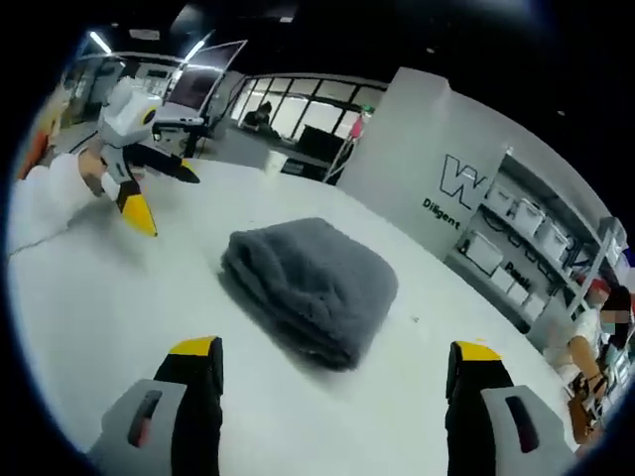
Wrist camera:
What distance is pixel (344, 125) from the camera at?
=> 336.1cm
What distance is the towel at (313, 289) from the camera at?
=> 19.1cm
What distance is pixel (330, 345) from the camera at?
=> 16.1cm
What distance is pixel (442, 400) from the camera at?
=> 18.6cm
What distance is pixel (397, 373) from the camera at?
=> 20.8cm
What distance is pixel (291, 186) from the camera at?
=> 69.0cm
